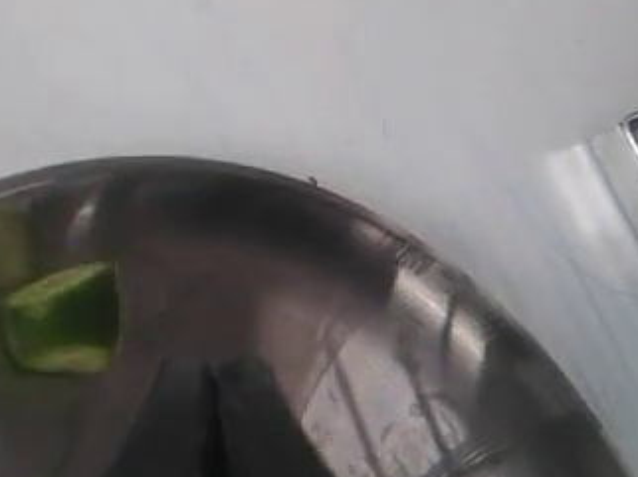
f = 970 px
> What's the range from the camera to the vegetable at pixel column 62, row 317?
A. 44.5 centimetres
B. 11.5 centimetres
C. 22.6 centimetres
C. 22.6 centimetres
